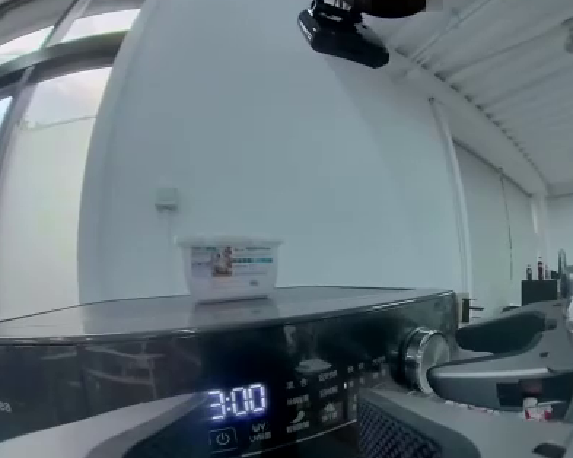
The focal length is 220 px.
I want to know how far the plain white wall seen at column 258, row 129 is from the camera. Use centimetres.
108.1 cm
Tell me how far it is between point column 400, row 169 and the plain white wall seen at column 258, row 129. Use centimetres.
89.3 cm
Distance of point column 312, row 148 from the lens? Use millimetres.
1153 mm
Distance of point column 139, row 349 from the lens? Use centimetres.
10.2 cm
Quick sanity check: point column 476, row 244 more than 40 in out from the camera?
yes
